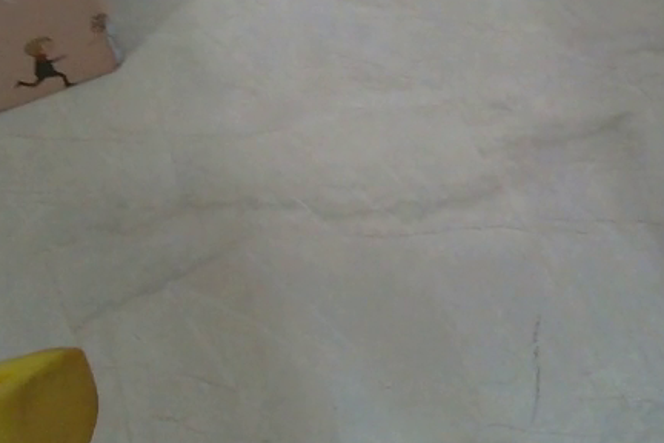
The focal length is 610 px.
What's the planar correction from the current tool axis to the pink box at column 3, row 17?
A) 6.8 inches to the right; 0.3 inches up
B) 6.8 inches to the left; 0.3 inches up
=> B
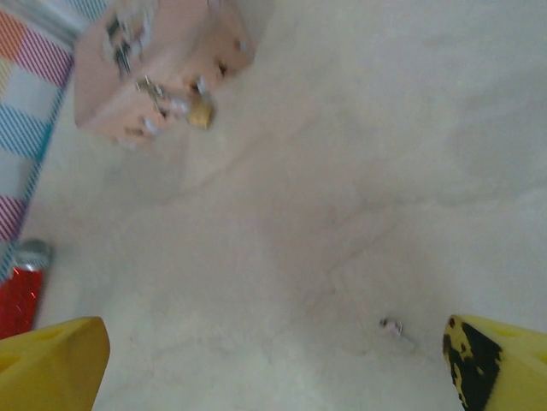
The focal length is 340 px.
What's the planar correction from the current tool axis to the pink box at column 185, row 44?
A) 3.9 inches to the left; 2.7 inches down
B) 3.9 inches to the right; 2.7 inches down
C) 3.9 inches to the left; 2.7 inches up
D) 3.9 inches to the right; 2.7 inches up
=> C
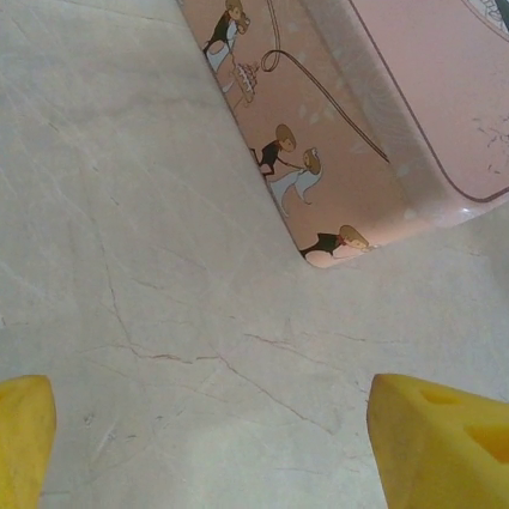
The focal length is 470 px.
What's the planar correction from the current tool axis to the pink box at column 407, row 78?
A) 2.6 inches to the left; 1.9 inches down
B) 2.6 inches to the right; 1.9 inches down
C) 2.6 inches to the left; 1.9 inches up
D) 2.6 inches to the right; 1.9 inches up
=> D
